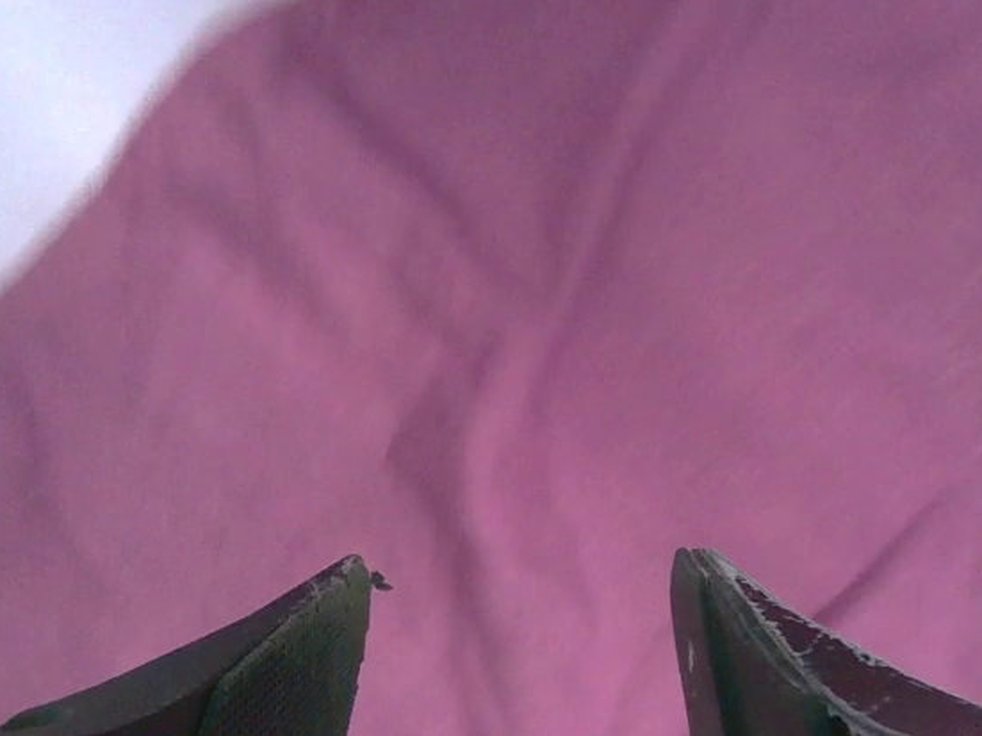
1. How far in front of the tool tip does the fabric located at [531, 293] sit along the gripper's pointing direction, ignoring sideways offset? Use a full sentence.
The fingertips would come level with the fabric located at [531, 293] after a forward move of 5.4 in.
